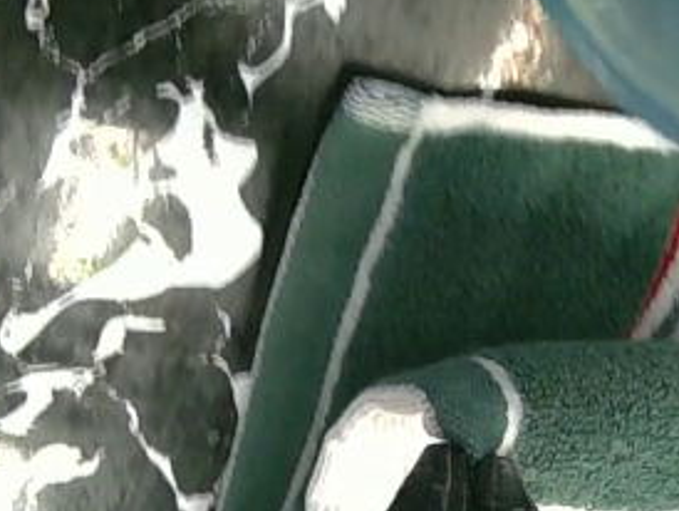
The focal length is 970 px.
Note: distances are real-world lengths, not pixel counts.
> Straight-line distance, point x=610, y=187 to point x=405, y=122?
0.052 m
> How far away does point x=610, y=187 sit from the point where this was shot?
0.203 m
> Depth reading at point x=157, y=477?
0.209 m
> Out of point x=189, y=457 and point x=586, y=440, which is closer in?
point x=586, y=440
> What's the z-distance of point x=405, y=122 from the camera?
0.178 m
